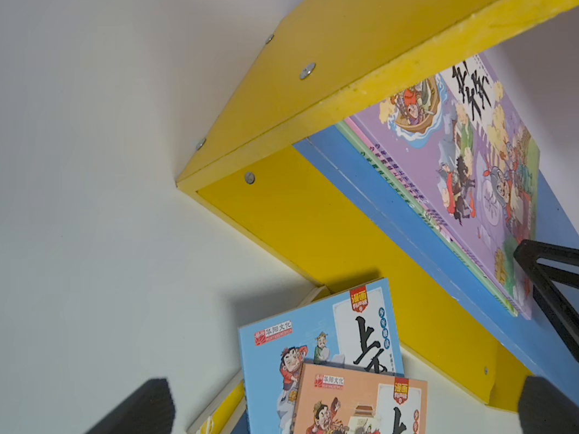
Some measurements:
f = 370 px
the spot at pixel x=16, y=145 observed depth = 23 cm
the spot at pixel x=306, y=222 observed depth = 35 cm
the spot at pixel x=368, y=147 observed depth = 19 cm
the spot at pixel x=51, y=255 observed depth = 24 cm
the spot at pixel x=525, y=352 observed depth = 30 cm
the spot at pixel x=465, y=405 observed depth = 47 cm
